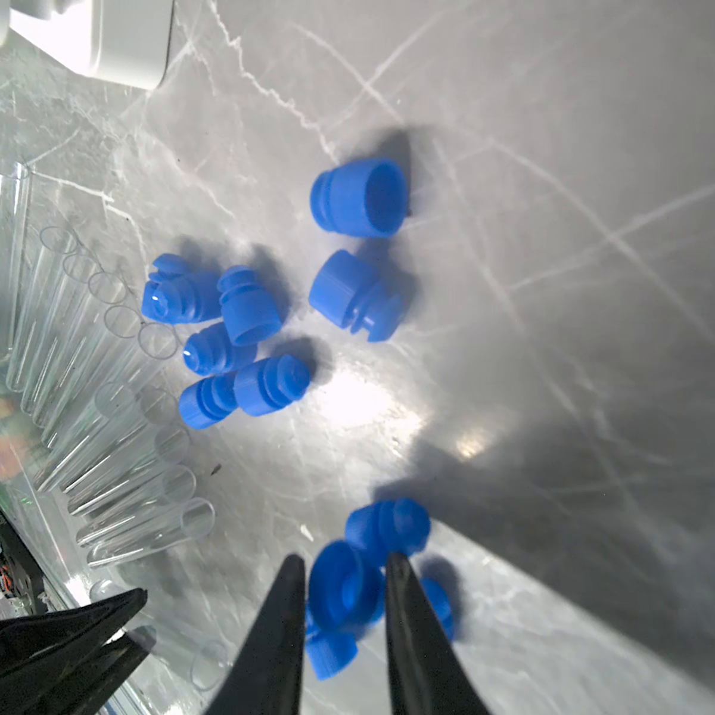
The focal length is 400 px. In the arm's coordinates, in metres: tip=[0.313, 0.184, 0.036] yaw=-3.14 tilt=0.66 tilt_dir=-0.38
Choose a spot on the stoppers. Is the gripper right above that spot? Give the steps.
Stoppers: pixel (359, 199)
Where the gripper would land: (387, 519)
Error right in the picture ~ 0.001 m
Error up in the picture ~ 0.080 m
Picture right, in the arm's axes = (cos(yaw), sin(yaw)) = (cos(-3.14), sin(-3.14)) = (-1.000, -0.002)
Picture up, in the arm's axes = (-sin(yaw), cos(yaw)) = (0.002, -1.000)
Move = error right * picture right + error up * picture up = 0.001 * (-1.000, -0.002) + 0.080 * (0.002, -1.000) = (-0.001, -0.080) m
Goal = tip + move = (0.313, 0.184) + (-0.001, -0.080) = (0.312, 0.104) m
Length of the move = sqrt((-0.001)**2 + (-0.080)**2) = 0.080 m
Lined up (within 0.02 m)? 0.080 >= 0.02, so no
